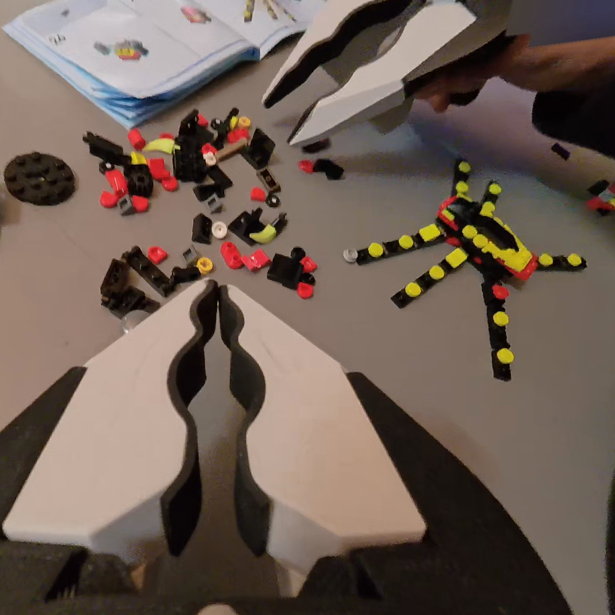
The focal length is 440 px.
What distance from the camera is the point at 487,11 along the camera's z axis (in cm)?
24.0

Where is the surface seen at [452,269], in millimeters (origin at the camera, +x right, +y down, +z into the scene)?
(82, -21, 293)

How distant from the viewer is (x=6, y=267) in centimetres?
17.1

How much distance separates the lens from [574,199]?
1.306ft

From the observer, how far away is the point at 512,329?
286 mm

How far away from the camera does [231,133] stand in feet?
0.885

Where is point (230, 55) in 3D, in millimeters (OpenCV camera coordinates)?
(-53, -160, 288)

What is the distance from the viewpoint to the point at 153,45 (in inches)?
10.50

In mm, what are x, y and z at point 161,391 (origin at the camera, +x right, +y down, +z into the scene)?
(-30, 17, 85)

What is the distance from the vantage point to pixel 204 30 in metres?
0.290

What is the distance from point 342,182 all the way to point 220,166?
0.262 ft

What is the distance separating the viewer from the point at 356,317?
241 mm

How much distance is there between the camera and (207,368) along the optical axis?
0.621ft
